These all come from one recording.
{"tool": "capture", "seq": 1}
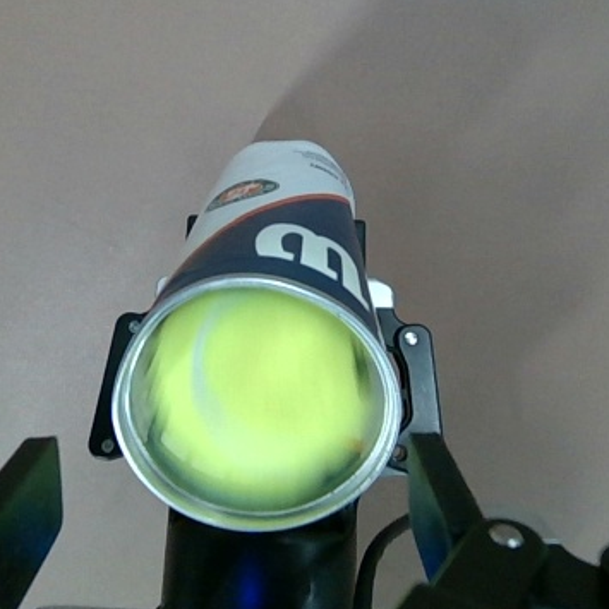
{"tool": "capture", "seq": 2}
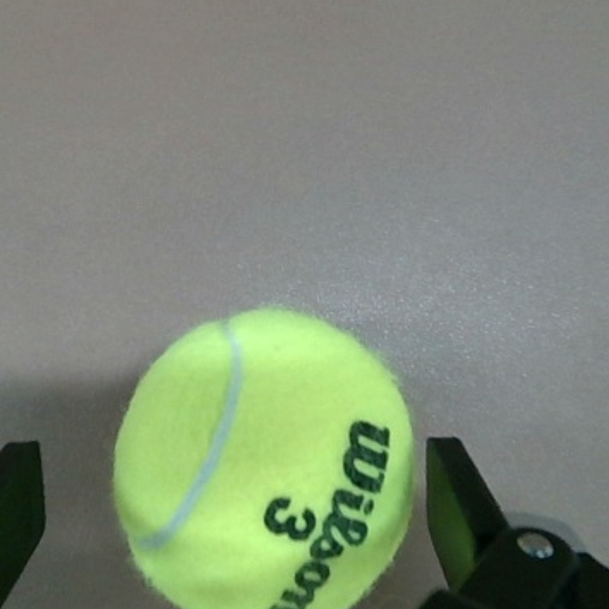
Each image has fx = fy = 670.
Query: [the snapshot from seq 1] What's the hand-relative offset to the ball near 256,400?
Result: 0.5 centimetres to the right, 1.1 centimetres up and 0.6 centimetres forward
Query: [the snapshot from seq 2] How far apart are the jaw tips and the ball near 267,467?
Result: 4.2 centimetres
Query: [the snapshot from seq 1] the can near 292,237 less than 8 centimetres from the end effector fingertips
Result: Yes
